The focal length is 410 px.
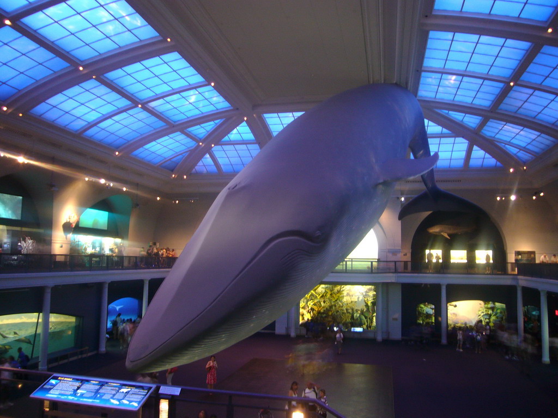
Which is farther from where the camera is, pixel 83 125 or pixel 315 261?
pixel 83 125

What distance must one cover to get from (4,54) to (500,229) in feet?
92.8

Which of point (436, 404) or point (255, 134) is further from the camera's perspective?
point (255, 134)

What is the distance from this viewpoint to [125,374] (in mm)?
15953

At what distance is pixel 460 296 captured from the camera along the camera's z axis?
25.9 meters

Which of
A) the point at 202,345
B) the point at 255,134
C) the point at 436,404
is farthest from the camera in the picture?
the point at 255,134

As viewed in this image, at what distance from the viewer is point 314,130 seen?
3332 millimetres

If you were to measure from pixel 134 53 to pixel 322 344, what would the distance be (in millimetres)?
17243

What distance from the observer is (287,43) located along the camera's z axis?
44.7 feet

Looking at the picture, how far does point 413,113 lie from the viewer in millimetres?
5672

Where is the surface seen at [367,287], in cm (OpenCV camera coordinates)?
(557, 491, 2564)

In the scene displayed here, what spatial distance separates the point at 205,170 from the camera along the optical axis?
3041cm

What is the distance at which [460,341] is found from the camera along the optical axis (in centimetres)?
2173

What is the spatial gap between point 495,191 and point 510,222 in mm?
2252

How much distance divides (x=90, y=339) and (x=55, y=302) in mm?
2950

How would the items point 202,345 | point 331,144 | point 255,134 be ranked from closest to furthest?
point 202,345 < point 331,144 < point 255,134

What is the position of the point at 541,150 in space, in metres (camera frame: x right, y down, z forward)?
(14.24, -3.17, 22.09)

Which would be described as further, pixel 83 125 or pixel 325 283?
pixel 325 283

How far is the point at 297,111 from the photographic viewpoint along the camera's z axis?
21.2 m

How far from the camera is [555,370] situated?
17.6m

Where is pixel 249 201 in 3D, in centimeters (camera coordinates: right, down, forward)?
(-17, -5, 244)

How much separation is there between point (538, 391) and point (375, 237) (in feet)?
49.2

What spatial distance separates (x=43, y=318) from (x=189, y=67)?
1184 centimetres
